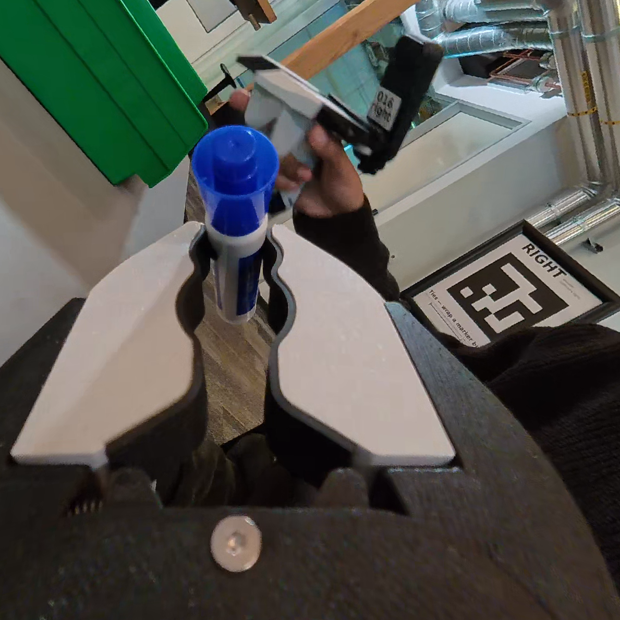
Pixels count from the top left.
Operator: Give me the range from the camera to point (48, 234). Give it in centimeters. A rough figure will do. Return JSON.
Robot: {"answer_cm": 22}
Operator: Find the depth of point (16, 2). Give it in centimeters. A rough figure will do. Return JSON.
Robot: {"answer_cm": 24}
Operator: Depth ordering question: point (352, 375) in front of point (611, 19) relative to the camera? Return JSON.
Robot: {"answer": true}
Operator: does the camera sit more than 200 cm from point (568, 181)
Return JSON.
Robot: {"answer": true}
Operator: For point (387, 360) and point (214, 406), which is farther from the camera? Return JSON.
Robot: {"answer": "point (214, 406)"}
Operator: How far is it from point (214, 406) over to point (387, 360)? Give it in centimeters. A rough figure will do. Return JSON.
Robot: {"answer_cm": 189}
